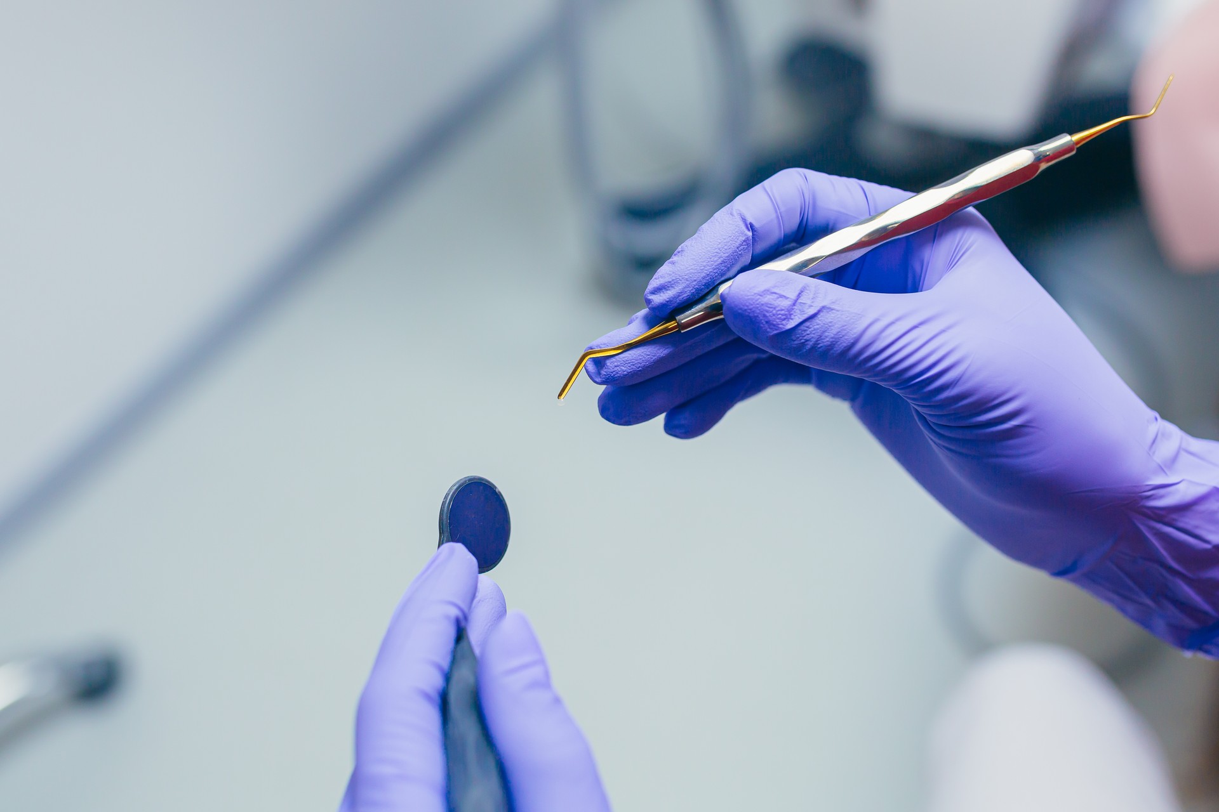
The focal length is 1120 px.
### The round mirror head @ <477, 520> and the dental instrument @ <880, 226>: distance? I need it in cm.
Around 12.0cm, point to point.

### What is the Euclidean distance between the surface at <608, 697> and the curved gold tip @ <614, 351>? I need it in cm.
About 17.6cm, straight-line.

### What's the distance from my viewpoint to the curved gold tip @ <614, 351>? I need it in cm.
Looks like 27.9cm.

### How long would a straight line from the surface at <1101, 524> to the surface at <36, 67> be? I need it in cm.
About 38.0cm, straight-line.

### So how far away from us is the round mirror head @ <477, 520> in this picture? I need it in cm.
About 27.4cm from the camera.

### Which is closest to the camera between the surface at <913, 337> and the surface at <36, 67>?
The surface at <913, 337> is closest.

